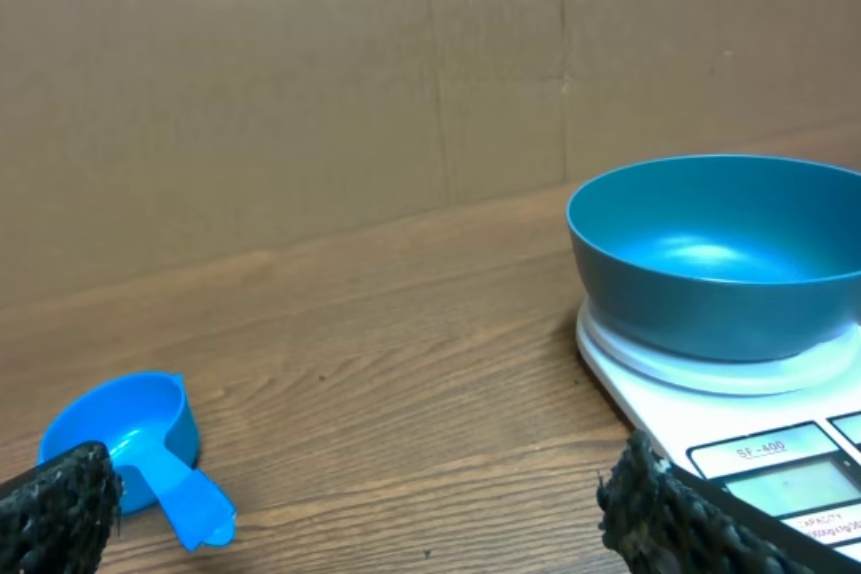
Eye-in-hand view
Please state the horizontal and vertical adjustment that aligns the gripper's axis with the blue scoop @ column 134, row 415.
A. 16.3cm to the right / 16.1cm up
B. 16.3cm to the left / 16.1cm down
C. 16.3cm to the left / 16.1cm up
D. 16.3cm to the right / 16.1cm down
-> B
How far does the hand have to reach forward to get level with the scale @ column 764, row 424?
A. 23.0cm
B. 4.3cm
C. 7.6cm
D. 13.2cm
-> D
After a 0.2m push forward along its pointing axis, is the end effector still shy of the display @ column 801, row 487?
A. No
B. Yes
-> A
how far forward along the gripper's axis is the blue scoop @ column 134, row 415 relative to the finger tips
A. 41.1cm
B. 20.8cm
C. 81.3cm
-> B
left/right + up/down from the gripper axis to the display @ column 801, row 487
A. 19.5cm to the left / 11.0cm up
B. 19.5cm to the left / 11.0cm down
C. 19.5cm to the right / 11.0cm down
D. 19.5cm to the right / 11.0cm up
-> C
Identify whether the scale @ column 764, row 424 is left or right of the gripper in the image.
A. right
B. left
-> A
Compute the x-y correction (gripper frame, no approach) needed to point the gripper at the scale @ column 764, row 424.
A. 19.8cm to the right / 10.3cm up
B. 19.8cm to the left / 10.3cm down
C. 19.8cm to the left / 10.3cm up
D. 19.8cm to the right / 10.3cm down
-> D
